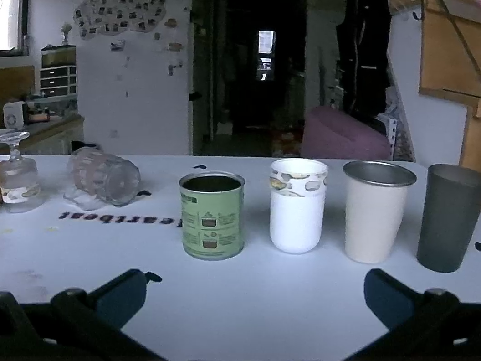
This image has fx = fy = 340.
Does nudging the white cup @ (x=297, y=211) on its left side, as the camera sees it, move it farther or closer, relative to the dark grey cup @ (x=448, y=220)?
closer

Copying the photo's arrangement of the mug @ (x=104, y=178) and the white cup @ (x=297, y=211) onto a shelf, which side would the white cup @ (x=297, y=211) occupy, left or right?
right

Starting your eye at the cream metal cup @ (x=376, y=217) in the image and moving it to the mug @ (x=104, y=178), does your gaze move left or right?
left

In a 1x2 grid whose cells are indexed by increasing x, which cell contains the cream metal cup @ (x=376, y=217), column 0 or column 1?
column 1

